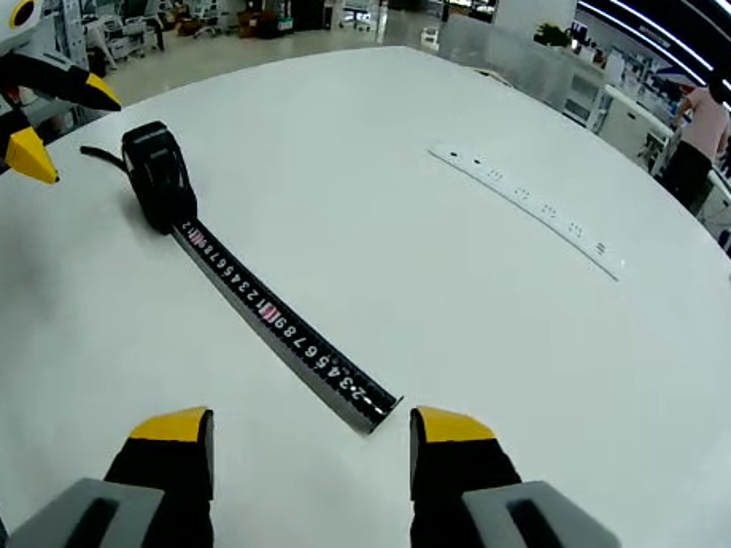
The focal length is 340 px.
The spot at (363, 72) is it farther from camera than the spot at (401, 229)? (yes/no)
Yes.
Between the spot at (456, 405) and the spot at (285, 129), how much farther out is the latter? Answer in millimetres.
196 millimeters.
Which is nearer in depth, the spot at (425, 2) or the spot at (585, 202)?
The spot at (585, 202).
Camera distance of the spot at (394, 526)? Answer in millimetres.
157 millimeters.
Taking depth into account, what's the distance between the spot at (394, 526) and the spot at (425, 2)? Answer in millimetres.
7018 millimeters.
